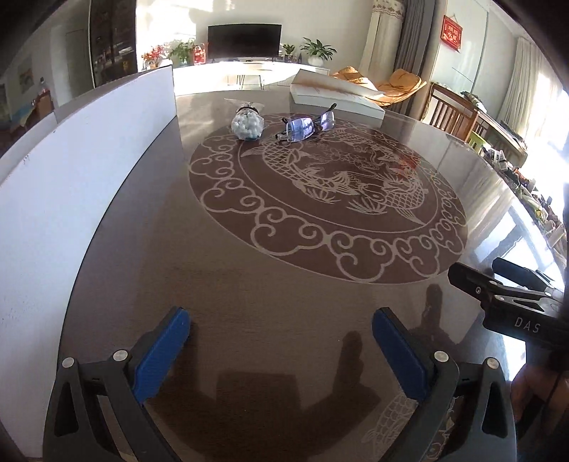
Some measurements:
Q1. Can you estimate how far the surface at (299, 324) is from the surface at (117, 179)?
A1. 226 millimeters.

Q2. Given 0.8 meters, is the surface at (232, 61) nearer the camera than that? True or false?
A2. False.

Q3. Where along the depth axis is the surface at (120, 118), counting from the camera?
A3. 158 millimeters.

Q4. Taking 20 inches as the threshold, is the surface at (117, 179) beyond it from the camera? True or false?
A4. False.

